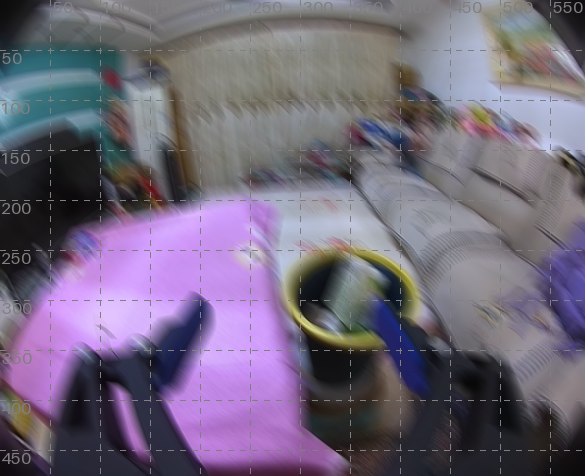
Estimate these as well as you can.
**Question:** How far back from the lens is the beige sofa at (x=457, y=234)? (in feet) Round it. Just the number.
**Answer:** 3

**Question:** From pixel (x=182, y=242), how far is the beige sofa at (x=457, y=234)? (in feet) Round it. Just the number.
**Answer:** 4

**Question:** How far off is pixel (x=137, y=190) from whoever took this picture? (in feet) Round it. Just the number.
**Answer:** 6

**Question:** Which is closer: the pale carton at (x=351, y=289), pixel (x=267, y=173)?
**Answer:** pale carton at (x=351, y=289)

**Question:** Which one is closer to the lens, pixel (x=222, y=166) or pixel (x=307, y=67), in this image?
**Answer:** pixel (x=307, y=67)

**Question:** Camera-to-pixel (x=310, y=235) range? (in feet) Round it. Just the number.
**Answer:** 5

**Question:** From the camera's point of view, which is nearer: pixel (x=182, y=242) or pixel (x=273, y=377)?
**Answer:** pixel (x=273, y=377)

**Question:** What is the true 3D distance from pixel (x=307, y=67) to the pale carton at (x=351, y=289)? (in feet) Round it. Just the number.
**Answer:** 9

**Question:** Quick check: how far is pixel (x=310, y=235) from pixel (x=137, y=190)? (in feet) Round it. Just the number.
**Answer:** 6

